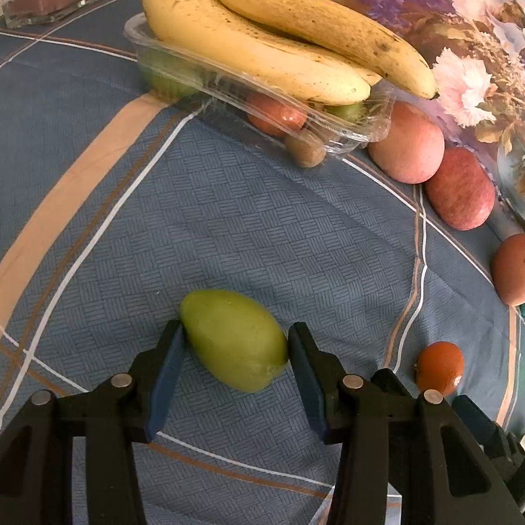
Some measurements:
est. length of the green mango at pixel (233, 339): 5 cm.
the green mango at pixel (233, 339) est. width: 4 cm.
the green mango at pixel (233, 339) compared to the orange at pixel (439, 366), nearer: The green mango.
